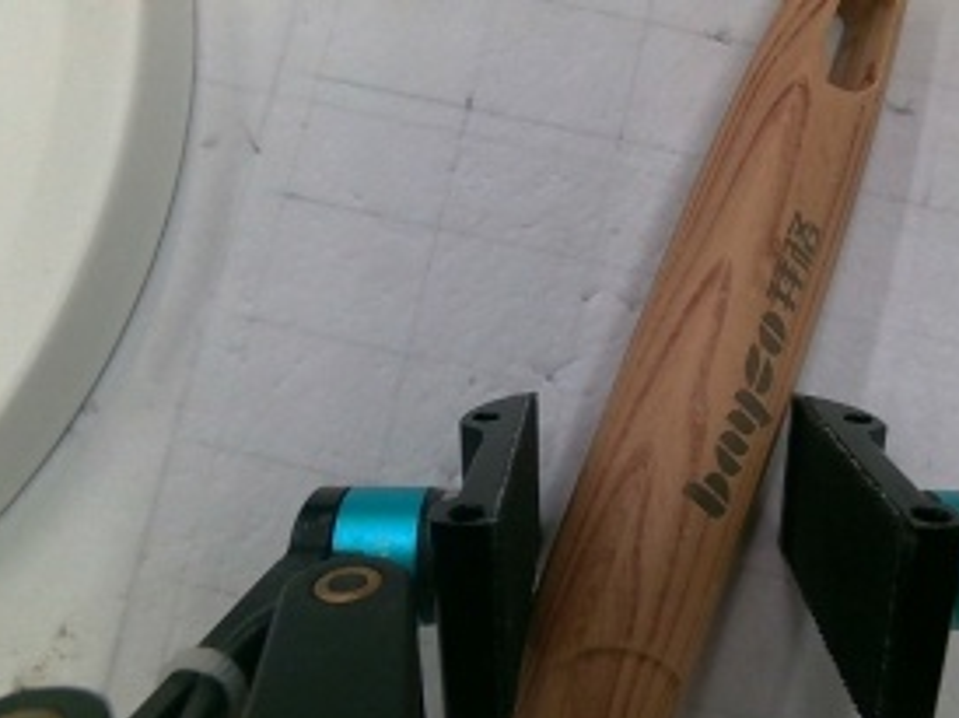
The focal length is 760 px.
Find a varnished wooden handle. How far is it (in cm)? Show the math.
Pixel: (698, 404)
Edge pixels: (632, 348), (784, 400)
Apparent size = √((784 - 632)² + (400 - 348)²) = 161 px
Real size ≈ 1.8 cm
Distance from the camera = focal length · real size / apparent size = 760 · 1.8 / 161 = 8.5 cm
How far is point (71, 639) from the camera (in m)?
0.106
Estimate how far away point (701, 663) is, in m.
0.106
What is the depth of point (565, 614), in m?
0.076
